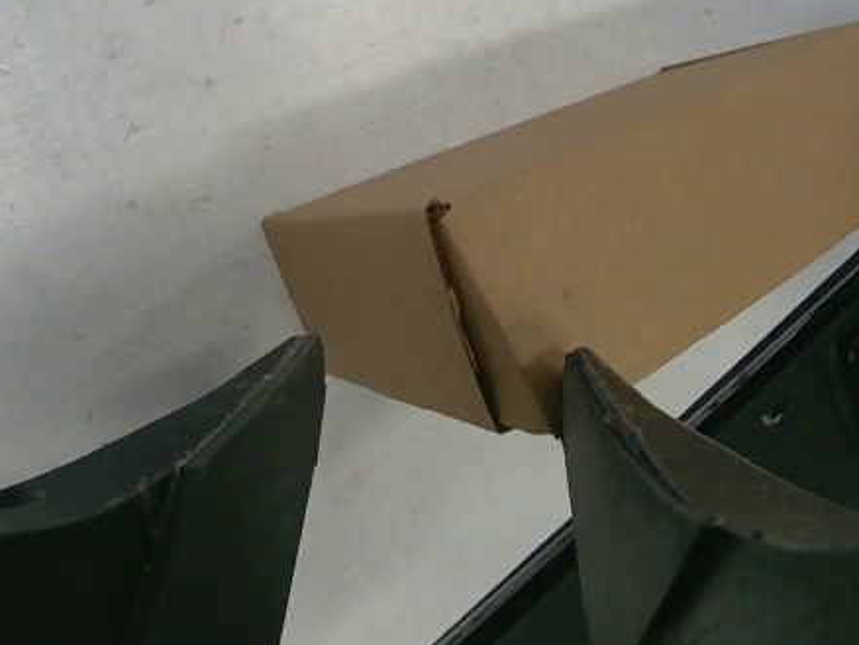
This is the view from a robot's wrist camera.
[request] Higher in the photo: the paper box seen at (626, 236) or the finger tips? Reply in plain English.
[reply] In the photo, the paper box seen at (626, 236) appears higher than the finger tips.
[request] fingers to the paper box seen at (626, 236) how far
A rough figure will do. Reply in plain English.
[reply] Straight-line range from the fingertips to the paper box seen at (626, 236): 50 mm.
